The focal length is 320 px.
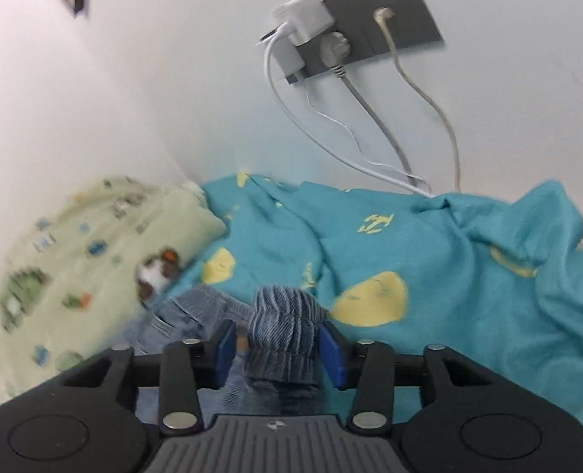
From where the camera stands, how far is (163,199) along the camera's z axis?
68.8 cm

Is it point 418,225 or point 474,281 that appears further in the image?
point 418,225

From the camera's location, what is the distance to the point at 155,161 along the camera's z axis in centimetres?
117.6

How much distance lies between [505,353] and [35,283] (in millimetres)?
851

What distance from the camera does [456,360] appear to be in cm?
7.8

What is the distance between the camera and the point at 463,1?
187 millimetres

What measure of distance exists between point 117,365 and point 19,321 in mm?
750

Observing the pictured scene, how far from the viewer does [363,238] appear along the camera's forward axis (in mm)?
342

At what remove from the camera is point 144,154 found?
114.7cm

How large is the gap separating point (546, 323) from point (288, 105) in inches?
17.38

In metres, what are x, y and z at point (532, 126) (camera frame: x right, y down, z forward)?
(0.225, -0.104, 0.225)

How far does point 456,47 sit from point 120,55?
2.978ft

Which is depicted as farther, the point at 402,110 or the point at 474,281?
the point at 402,110

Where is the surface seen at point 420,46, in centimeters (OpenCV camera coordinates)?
(12.6, -18.4, 25.5)

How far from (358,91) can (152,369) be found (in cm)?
37.1

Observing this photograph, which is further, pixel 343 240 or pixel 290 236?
pixel 290 236

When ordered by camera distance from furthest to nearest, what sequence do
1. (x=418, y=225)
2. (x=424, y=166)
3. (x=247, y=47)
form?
(x=247, y=47) → (x=424, y=166) → (x=418, y=225)

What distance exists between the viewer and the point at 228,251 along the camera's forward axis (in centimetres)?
47.4

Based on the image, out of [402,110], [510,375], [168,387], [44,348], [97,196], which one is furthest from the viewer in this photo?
[97,196]

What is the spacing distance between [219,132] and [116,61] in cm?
49.9

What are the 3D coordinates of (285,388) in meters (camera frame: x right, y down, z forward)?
(-0.002, 0.068, 0.134)

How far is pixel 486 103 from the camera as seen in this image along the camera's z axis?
0.821 feet

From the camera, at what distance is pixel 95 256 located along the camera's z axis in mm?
633
